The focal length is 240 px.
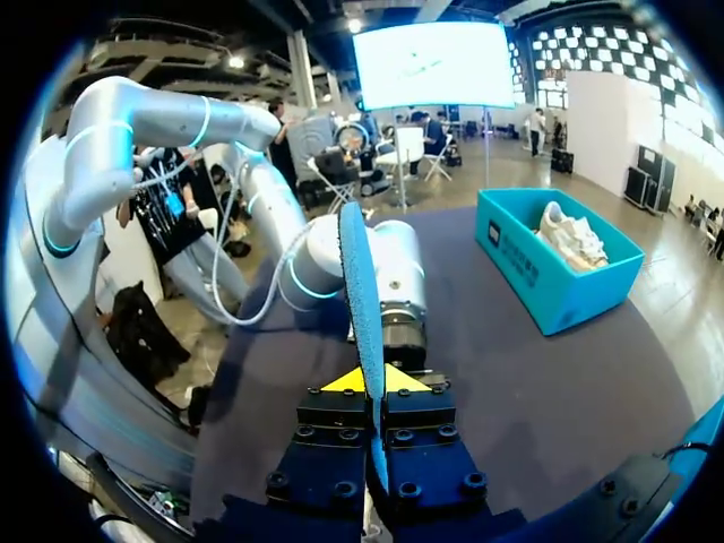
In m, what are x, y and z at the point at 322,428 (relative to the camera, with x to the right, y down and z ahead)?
(-0.020, 0.053, 0.071)

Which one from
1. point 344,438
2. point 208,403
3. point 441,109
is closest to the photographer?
point 344,438

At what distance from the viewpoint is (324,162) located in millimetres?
2268

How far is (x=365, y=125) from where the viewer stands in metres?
2.676

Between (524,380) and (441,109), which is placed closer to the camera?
(524,380)

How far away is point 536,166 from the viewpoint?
3939 mm

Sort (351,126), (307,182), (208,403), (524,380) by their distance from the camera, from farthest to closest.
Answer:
(307,182) → (351,126) → (208,403) → (524,380)

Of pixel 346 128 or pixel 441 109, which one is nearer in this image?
pixel 346 128

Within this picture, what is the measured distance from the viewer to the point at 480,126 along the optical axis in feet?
16.603

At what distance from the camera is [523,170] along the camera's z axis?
12.092 feet

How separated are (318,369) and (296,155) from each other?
3.052 metres

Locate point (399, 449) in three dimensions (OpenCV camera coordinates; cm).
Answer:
(0.7, 5.5, 6.2)

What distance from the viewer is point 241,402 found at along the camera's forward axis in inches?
13.00

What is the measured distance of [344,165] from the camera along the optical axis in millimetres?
2339

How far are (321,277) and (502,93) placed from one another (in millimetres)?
1540

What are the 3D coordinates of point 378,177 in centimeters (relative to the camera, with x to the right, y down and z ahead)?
(0.7, -149.3, 329.5)

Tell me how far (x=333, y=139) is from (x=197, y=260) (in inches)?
88.56

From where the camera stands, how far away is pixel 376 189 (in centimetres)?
326.2

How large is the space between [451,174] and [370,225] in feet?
12.015

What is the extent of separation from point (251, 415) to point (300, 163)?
3.101m

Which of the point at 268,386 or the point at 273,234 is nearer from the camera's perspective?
the point at 268,386

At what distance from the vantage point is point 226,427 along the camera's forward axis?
11.35 inches

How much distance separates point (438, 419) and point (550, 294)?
14.60 inches
